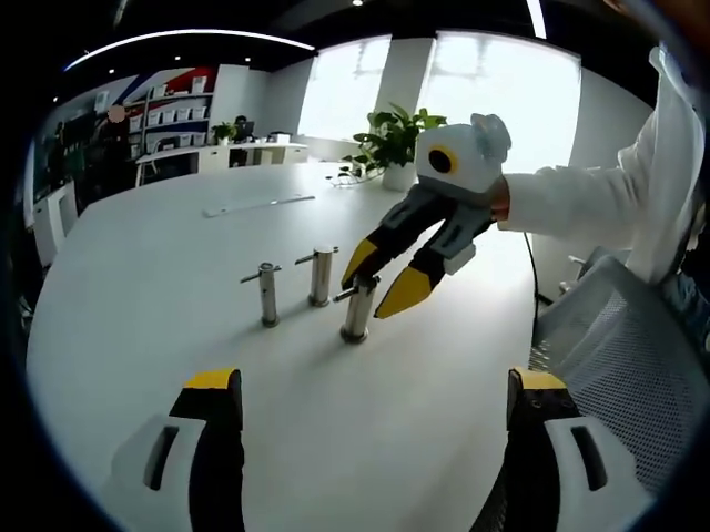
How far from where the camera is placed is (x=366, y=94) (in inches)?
105.63

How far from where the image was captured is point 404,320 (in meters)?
0.26

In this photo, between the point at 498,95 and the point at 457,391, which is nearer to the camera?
the point at 457,391

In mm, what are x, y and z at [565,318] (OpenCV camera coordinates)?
(282, 70, 247)

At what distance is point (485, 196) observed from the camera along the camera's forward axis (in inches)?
7.03

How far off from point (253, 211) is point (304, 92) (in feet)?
14.46

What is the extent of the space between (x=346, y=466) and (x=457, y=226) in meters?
0.21

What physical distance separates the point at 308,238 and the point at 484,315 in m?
0.30

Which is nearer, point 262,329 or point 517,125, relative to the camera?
point 262,329

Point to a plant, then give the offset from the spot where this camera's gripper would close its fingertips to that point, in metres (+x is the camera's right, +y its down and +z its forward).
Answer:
(399, 133), offset (0.112, -0.577, 0.662)

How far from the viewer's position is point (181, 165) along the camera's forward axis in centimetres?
233.3

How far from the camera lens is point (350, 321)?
20.8 centimetres

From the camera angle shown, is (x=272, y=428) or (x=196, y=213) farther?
(x=196, y=213)

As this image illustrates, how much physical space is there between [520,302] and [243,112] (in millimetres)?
5856

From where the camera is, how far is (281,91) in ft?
12.02

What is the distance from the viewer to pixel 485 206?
191 mm

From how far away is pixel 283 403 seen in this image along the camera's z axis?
5.81 inches

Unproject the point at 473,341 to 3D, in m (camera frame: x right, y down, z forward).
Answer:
(0.120, 0.083, 0.245)
